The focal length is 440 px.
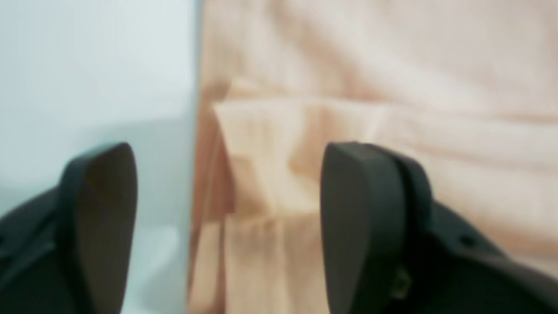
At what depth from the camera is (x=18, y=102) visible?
0.491 feet

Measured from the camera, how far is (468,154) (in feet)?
0.544

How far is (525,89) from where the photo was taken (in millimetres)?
171

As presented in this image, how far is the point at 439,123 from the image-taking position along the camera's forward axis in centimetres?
16.5

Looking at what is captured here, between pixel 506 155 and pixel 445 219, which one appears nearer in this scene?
pixel 445 219

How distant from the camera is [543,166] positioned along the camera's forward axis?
168 millimetres

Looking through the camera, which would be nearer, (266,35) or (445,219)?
(445,219)

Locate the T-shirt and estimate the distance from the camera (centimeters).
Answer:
(443, 23), 16.9 centimeters

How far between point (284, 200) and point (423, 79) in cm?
6.7

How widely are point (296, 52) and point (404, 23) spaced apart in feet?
0.133

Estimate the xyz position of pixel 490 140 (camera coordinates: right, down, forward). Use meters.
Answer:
(0.076, -0.005, 0.167)

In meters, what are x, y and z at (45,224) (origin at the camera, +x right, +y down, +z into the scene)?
(-0.044, 0.013, 0.079)

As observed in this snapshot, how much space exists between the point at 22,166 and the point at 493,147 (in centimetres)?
16.8

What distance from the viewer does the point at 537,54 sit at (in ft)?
0.563

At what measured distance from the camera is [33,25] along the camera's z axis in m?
0.152

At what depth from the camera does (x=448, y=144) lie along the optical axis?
16.5cm

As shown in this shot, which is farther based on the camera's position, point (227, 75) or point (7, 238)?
point (227, 75)

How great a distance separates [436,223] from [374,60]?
92 mm
